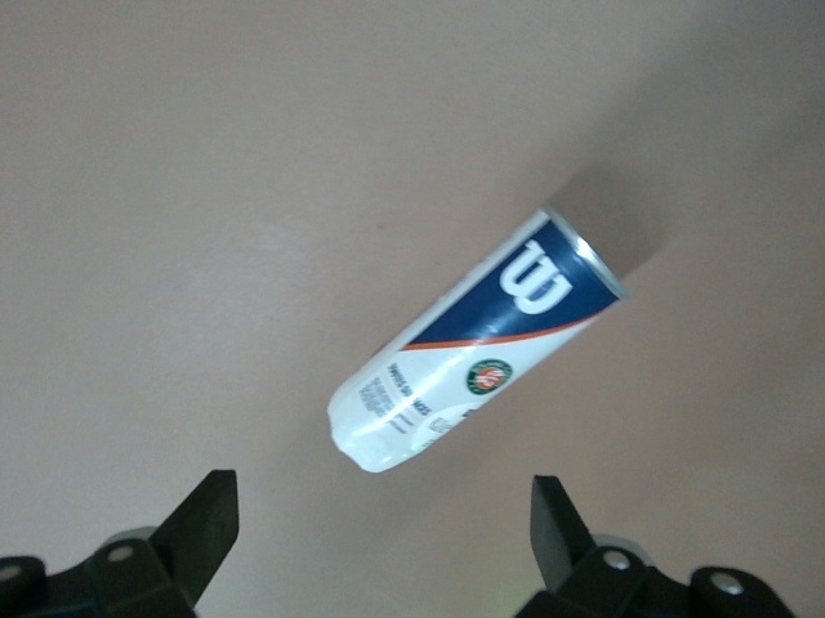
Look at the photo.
Query: How much more must the gripper move forward for its fingers to be level with the can near [478, 343] (metres)? Digits only.
Result: 0.13
Query: side-to-side offset of the can near [478, 343] from fingertips
I need it in metres. Digits only. Positive means left.
Result: -0.05
Query: in the cam frame, jaws up or down toward the can near [478, 343]
Result: up
